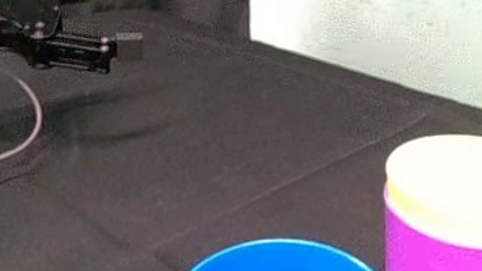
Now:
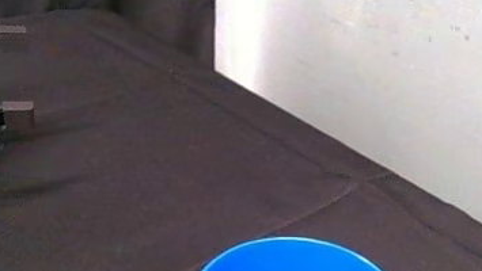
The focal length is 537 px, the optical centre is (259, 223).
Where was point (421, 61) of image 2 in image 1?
[456, 26]
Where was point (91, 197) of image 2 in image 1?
[185, 135]
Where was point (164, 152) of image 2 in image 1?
[241, 101]
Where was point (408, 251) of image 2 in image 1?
out of view
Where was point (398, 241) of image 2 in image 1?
out of view
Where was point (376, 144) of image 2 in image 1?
hidden
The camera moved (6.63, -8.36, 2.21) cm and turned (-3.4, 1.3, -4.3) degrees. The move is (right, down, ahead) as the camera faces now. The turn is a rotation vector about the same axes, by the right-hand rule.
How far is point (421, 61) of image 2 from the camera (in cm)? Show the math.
Same point in image 1: (456, 26)
Lens distortion: small
Corrected for the turn = (456, 26) rotated by (3.4, -1.3, 4.3) degrees = (462, 6)
Parallax in y = 6 − 61 = -55 px
Pixels from centre = 6 − 223 = -217 px
Depth = (focal length × move down − pixels from centre × move ahead) ÷ parallax = (537 × (-8.36) − (-217) × 2.21) ÷ (-55) = (-4489.32 − (-479.57)) ÷ (-55) = -4009.75 ÷ (-55) = 72.9 cm
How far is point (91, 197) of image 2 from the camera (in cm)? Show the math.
Same point in image 1: (185, 135)
Lens distortion: small
Corrected for the turn = (185, 135) rotated by (3.4, -1.3, 4.3) degrees = (180, 96)
Parallax in y = 96 − 197 = -101 px
Pixels from centre = 96 − 223 = -127 px
Depth = (focal length × move down − pixels from centre × move ahead) ÷ parallax = (537 × (-8.36) − (-127) × 2.21) ÷ (-101) = (-4489.32 − (-280.67)) ÷ (-101) = -4208.65 ÷ (-101) = 41.7 cm
